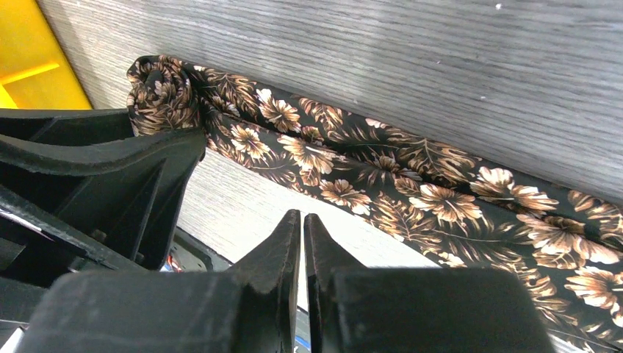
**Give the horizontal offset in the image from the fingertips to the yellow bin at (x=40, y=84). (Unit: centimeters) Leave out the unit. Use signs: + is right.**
-20.4

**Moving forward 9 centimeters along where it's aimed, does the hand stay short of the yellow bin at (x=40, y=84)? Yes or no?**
yes

